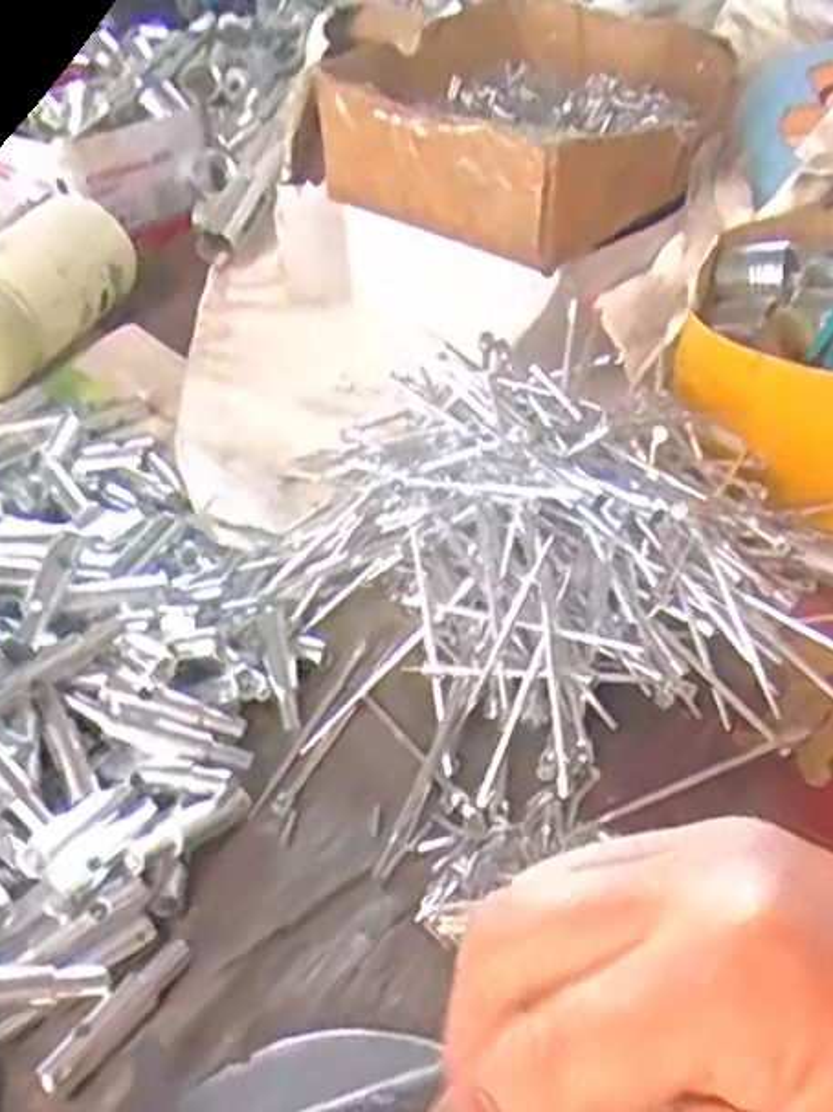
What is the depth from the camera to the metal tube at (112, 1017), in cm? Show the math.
Edges: (188, 944), (42, 1091)
Real span across the line of sight ≈ 5.9 cm
Span in pixels = √((188 − 42)² + (1091 − 944)²) = 207 px
Focal length ≈ 1100 px
Depth = focal length × real span / span in pixels = 1100 × 5.9 / 207 = 31.4 cm
